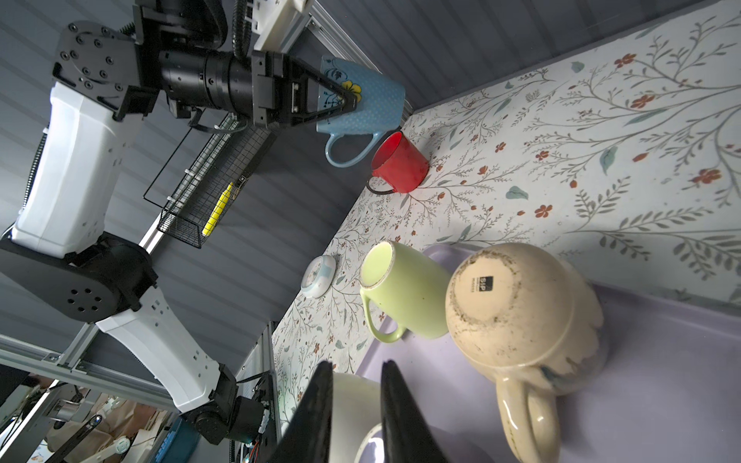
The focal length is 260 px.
<question>Would the red mug at pixel <400, 168> need a longer hook than the blue mug at pixel <376, 108> to pull it in to the camera?</question>
<answer>yes</answer>
<question>With view-space z negative in front of the camera, would the red mug at pixel <400, 168> or the blue mug at pixel <376, 108> have a z of smaller magnitude? Answer the red mug at pixel <400, 168> or the blue mug at pixel <376, 108>.</question>
<answer>the blue mug</answer>
